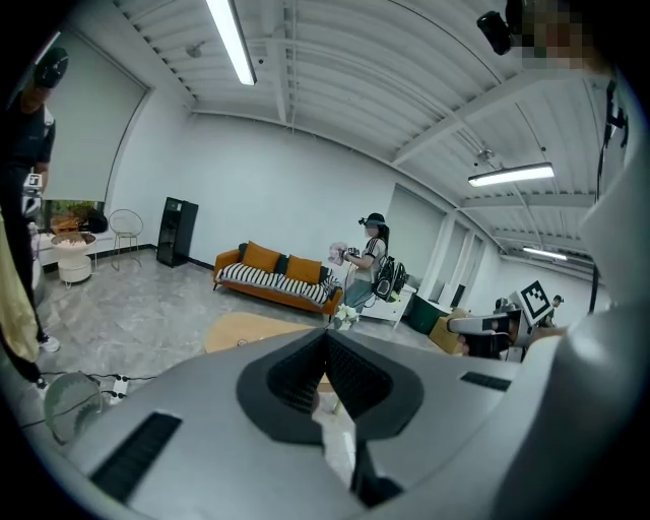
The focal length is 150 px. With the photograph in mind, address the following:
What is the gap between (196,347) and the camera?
3.007 feet

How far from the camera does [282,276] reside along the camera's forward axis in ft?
7.275

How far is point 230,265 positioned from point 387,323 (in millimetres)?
2738

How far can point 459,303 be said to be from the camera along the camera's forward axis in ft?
12.046

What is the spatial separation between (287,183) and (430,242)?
311.0 centimetres

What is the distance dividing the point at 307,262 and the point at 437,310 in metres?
2.484

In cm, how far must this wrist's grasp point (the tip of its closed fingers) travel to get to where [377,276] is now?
144.8

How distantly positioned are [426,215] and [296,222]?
2.658 meters

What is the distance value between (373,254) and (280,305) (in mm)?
1465

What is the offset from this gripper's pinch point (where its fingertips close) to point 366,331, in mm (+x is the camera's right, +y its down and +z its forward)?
(624, 1054, 2016)

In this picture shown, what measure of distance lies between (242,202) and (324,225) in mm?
1349

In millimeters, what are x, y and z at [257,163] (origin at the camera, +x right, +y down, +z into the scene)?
(-1033, -1480, 2067)

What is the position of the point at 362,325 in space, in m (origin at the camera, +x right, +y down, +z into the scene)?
(0.603, 1.071, 2.271)

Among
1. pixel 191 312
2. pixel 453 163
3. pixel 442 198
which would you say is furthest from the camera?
pixel 442 198

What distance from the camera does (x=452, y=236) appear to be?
3127 millimetres

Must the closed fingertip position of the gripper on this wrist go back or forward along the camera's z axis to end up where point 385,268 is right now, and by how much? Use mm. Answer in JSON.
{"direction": "forward", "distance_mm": 1319}

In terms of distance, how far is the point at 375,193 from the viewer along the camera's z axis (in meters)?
2.437

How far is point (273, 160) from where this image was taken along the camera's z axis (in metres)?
2.101

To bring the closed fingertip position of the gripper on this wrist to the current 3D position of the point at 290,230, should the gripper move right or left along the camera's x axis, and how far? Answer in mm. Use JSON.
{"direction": "left", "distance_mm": 519}

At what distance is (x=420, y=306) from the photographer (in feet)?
8.305

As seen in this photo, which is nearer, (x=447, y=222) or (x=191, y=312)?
(x=191, y=312)

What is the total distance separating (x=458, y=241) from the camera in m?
3.198

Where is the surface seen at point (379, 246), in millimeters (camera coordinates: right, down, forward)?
(531, -110, 1419)

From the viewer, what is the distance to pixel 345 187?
234.2cm

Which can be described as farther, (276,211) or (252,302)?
(276,211)

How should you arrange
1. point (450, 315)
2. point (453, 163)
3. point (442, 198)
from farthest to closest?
point (442, 198)
point (450, 315)
point (453, 163)

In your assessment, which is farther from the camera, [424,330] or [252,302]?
[424,330]
